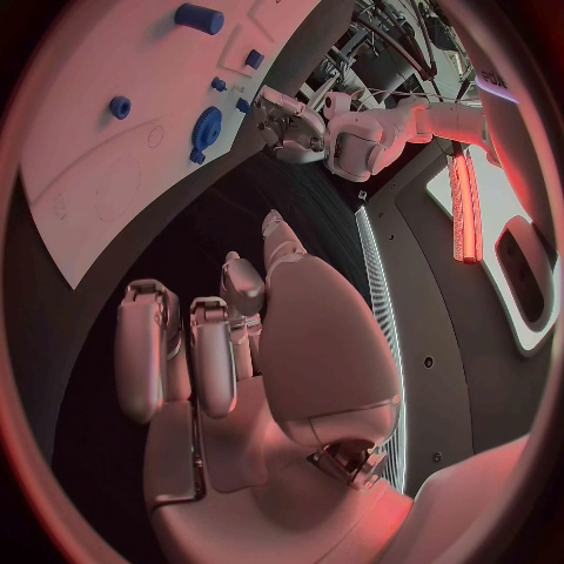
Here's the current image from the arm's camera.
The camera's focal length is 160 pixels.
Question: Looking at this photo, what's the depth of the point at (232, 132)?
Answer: Maybe 0.29 meters.

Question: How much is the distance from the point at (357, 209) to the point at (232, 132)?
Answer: About 2.67 meters.

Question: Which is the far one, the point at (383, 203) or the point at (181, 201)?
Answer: The point at (383, 203) is the farther one.

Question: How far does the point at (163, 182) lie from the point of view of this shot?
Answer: About 0.19 meters from the camera.

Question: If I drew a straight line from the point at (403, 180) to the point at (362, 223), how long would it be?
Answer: 0.92 meters or so.

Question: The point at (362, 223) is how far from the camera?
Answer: Roughly 2.23 meters from the viewpoint.

